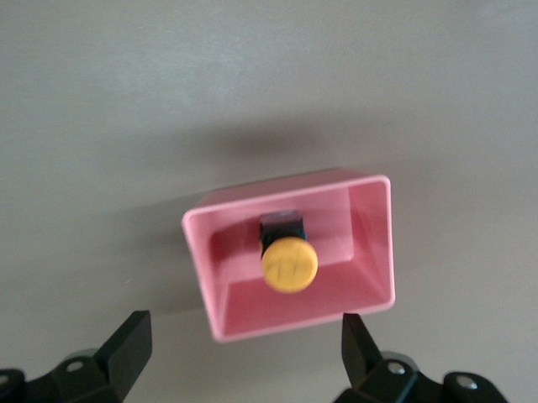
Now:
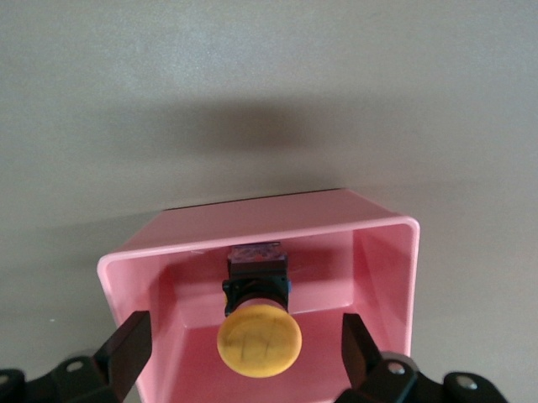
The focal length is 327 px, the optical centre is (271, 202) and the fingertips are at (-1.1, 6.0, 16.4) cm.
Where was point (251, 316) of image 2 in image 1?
[283, 246]
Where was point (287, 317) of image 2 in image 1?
[307, 244]
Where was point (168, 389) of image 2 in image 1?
[223, 316]
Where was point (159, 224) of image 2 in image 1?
[213, 195]
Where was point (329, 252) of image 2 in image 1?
[332, 214]
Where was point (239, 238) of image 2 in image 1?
[269, 196]
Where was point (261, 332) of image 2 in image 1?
[291, 255]
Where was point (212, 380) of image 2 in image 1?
[252, 310]
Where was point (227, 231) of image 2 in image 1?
[263, 194]
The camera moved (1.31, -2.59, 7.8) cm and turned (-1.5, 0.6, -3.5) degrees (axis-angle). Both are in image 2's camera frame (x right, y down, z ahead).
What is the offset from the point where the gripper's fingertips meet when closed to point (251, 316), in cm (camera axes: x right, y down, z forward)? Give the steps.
In image 1: (283, 246)
Lens distortion: small
With the camera's turn undone = (283, 246) rotated by (1.5, -0.6, 3.5) degrees = (277, 238)
Parallax in y = 238 − 316 = -78 px
Pixels from centre = 238 − 202 = 36 px
Depth = (focal length × move down − pixels from centre × move ahead) ÷ parallax = (327 × (-2.59) − 36 × 7.8) ÷ (-78) = (-846.93 − 280.8) ÷ (-78) = -1127.73 ÷ (-78) = 14.5 cm
Right of the camera = (x − centre x) × depth ÷ focal length = (251 − 271) × 14.5 ÷ 327 = -0.9 cm
Down from the camera = (y − centre y) × depth ÷ focal length = (316 − 202) × 14.5 ÷ 327 = 5.1 cm
Offset = (right, down, depth) − fingertips = (-0.9, 5.1, 14.5) − (-1.1, 6.0, 16.4) = (0.2, -0.9, -1.9) cm
Between the fingers? maybe
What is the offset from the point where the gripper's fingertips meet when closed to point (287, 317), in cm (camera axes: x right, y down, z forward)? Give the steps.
In image 1: (307, 244)
Lens distortion: small
With the camera's turn undone = (307, 244) rotated by (1.5, -0.6, 3.5) degrees = (301, 237)
Parallax in y = 237 − 317 = -80 px
Pixels from centre = 237 − 202 = 35 px
Depth = (focal length × move down − pixels from centre × move ahead) ÷ parallax = (327 × (-2.59) − 35 × 7.8) ÷ (-80) = (-846.93 − 273) ÷ (-80) = -1119.93 ÷ (-80) = 14.0 cm
Right of the camera = (x − centre x) × depth ÷ focal length = (287 − 271) × 14.0 ÷ 327 = 0.7 cm
Down from the camera = (y − centre y) × depth ÷ focal length = (317 − 202) × 14.0 ÷ 327 = 4.9 cm
Offset = (right, down, depth) − fingertips = (0.7, 4.9, 14.0) − (-1.1, 6.0, 16.4) = (1.8, -1.1, -2.4) cm
Between the fingers? maybe
